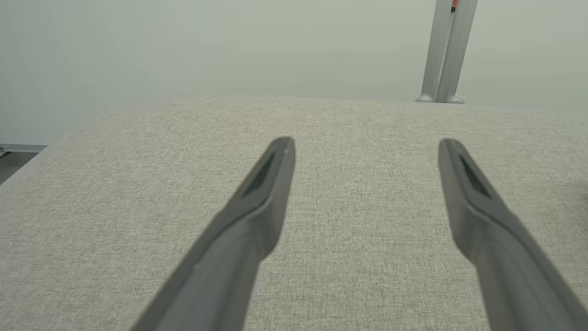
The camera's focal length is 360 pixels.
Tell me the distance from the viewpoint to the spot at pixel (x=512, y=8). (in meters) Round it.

~0.59m

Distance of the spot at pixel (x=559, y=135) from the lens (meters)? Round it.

~0.35m

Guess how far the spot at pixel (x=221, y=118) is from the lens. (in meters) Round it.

~0.40m

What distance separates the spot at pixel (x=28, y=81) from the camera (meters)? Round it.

~0.81m

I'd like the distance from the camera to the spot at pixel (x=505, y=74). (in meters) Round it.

~0.67m

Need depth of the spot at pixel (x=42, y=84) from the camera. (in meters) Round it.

~0.81m

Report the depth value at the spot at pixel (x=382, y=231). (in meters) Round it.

~0.25m

